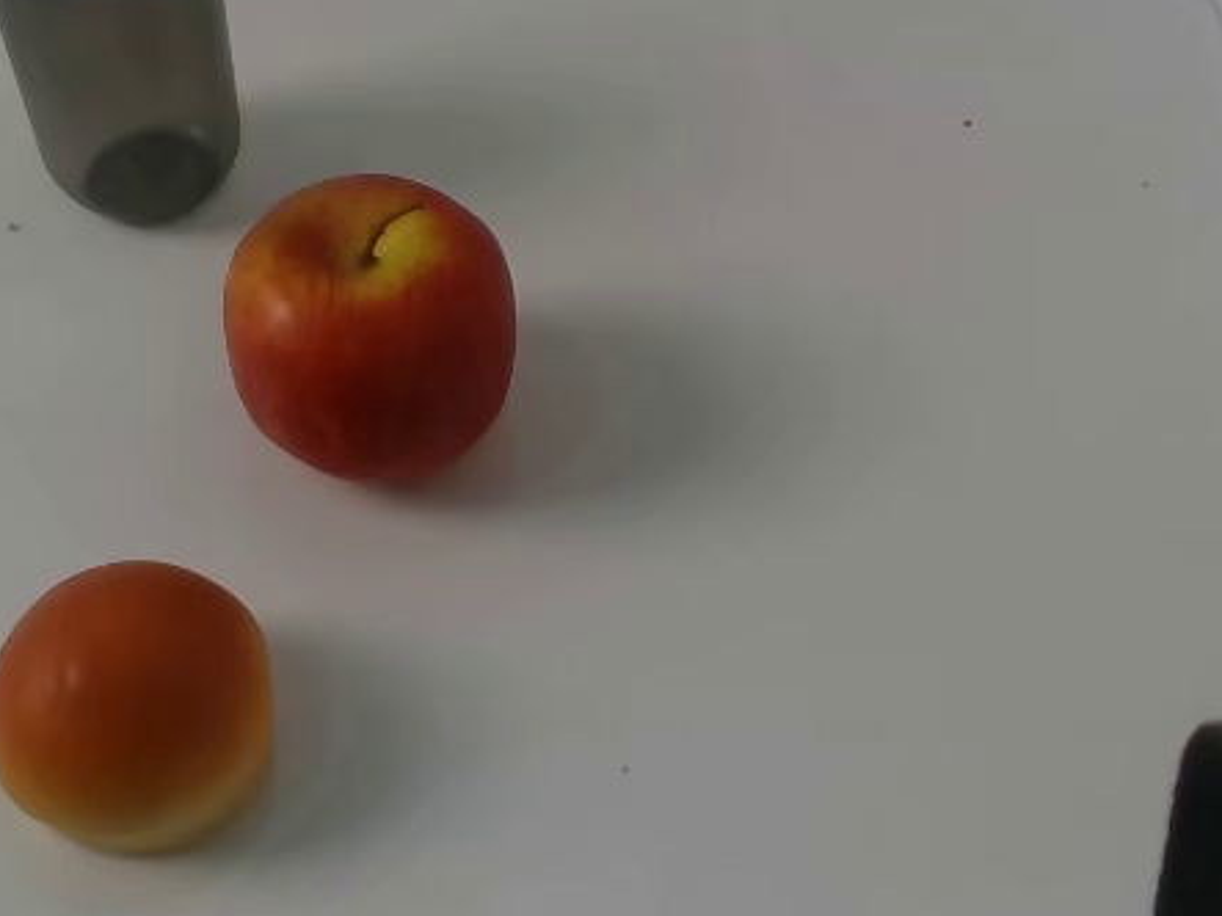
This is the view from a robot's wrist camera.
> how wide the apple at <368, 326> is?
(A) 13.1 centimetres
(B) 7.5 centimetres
B
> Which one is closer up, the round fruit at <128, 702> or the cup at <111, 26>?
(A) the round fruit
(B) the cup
A
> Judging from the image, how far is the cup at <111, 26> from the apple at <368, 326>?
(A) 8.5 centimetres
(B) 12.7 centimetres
B
